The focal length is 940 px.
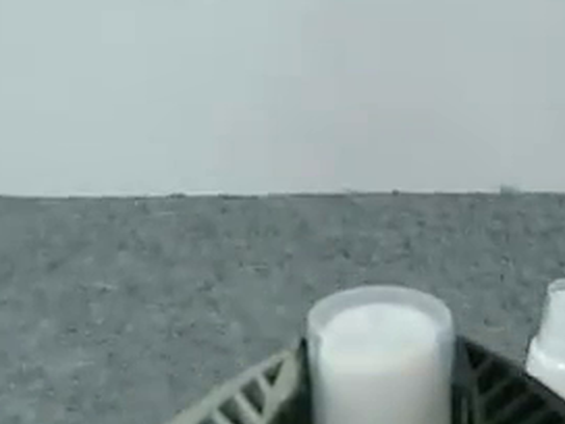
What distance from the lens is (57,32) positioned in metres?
0.454

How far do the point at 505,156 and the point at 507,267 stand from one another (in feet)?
0.255

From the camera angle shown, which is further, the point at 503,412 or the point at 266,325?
the point at 266,325

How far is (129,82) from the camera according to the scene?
46.7 centimetres

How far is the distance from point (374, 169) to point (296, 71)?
70 mm

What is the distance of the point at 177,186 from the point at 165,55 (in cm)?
7.2

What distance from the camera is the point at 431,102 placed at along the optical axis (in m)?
0.484

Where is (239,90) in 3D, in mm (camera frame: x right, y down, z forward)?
(-21, -60, 474)

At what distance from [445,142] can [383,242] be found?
0.077m

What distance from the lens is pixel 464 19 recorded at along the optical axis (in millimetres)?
462

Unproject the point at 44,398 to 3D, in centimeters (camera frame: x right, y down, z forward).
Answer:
(-9.2, 7.3, 38.9)

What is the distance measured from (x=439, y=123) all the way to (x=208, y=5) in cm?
13.2

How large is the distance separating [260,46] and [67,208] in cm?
11.7

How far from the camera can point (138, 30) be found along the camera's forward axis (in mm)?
456

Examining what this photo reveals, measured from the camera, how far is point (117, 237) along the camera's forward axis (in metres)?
0.437

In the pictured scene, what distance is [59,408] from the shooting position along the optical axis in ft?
1.269

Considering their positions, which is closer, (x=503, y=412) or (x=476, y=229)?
(x=503, y=412)

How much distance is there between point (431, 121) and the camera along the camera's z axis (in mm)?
489

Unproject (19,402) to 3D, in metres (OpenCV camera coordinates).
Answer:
(-0.101, 0.074, 0.387)

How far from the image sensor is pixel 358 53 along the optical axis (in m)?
0.467

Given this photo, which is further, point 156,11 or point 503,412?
point 156,11
